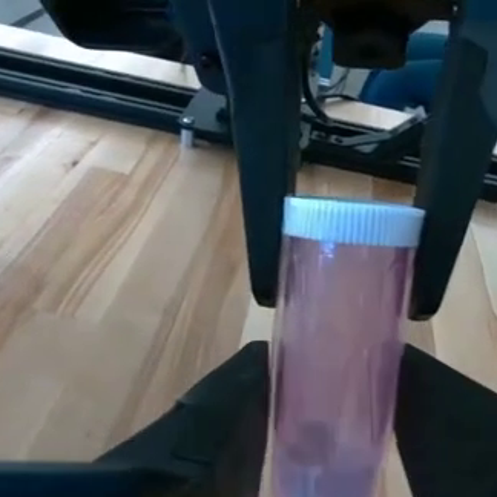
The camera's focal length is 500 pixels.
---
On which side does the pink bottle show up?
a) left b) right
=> b) right
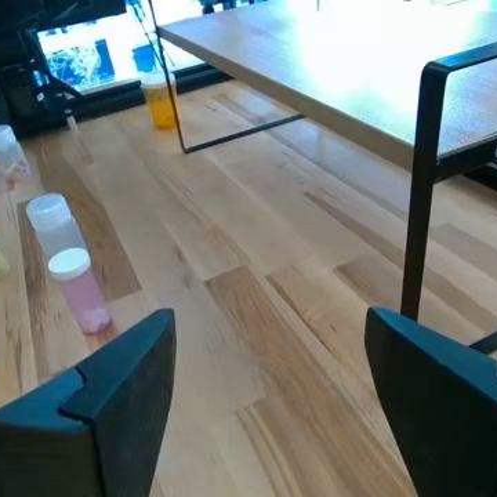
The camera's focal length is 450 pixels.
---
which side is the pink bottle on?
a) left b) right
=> a) left
